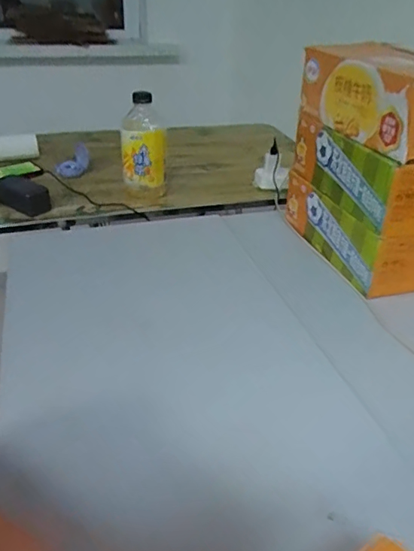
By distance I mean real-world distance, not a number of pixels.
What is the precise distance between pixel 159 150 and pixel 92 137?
2.303 feet

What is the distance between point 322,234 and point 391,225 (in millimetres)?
184

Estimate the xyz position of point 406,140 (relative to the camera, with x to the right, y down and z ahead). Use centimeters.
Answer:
(25.6, -17.3, 64.2)

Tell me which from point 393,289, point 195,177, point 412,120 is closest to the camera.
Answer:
point 412,120

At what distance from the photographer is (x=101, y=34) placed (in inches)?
79.86

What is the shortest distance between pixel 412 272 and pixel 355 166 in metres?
0.183

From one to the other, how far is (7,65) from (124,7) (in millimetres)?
830

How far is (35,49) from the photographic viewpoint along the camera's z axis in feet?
7.890

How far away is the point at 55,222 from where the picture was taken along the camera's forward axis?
1087 millimetres

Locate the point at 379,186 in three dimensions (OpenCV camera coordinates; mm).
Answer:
(240, -123, 695)

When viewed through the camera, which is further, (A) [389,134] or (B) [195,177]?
(B) [195,177]

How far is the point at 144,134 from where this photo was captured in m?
1.051

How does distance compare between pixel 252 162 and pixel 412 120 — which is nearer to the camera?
pixel 412 120

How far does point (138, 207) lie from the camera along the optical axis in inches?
43.86

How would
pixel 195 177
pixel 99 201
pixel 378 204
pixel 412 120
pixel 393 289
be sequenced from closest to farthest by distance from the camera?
pixel 412 120
pixel 378 204
pixel 393 289
pixel 99 201
pixel 195 177

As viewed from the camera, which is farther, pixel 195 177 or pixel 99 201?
pixel 195 177

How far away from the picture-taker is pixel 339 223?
81.3 cm

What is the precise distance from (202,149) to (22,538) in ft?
4.145

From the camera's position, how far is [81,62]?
2.192 m

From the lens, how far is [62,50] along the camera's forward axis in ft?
7.892

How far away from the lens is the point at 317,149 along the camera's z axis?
844mm

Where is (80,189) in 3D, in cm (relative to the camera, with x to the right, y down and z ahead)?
(-28.5, -19.3, 113.2)

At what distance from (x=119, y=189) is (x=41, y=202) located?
176mm
